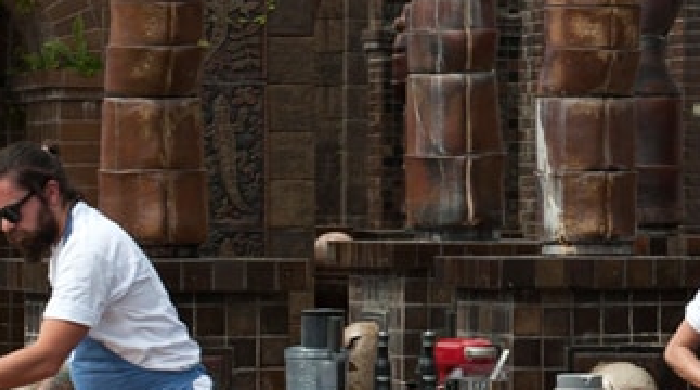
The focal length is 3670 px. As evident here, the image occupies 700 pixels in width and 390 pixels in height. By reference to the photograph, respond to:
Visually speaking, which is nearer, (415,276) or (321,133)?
(415,276)

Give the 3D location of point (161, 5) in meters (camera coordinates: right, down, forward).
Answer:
(-0.89, -0.90, 17.42)

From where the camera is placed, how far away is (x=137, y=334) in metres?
10.2

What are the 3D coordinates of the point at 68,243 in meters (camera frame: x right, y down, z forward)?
(-0.77, 0.13, 10.06)

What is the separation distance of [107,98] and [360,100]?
2558 cm

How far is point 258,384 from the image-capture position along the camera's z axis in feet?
58.5

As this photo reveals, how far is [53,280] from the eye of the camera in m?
10.2

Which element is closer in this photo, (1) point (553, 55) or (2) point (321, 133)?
(1) point (553, 55)

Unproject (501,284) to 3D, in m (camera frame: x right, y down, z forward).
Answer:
(0.71, 0.42, 17.07)

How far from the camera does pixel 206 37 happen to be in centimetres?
2236

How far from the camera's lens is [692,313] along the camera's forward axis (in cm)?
1238

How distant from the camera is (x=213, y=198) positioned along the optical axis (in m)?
22.6

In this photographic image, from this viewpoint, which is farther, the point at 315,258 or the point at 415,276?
the point at 315,258

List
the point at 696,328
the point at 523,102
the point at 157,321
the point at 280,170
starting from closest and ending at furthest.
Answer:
the point at 157,321 < the point at 696,328 < the point at 280,170 < the point at 523,102

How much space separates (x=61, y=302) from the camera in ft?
32.8

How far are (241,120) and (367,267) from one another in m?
3.07

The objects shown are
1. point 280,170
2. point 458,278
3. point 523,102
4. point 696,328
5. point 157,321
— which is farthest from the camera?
point 523,102

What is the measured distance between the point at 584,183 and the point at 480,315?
0.83 metres

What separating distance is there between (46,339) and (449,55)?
29.9ft

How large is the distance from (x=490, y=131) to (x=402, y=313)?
4.01ft

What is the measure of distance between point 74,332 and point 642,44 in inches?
471

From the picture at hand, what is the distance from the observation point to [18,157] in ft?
33.3

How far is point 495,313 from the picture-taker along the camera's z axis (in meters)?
17.2
